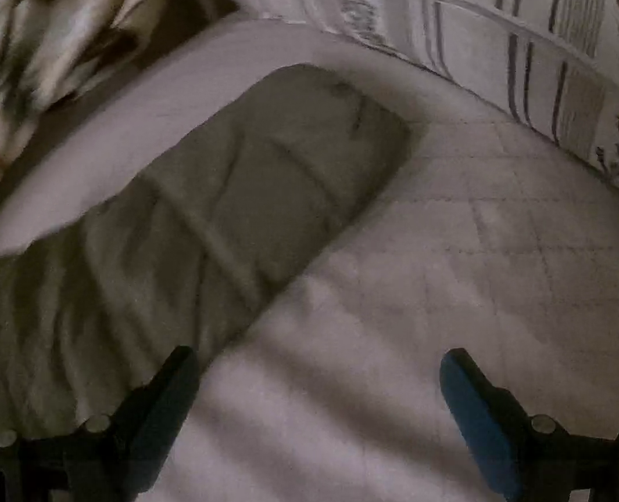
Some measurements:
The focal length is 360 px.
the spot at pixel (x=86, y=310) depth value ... 17.0 cm
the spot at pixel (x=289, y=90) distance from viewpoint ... 21.9 cm
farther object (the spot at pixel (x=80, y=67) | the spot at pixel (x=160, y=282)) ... the spot at pixel (x=80, y=67)
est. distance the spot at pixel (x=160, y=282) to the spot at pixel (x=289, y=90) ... 14.4 cm
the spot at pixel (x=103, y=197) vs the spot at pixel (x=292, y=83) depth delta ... 4.3 cm
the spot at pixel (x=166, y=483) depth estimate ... 14.7 cm
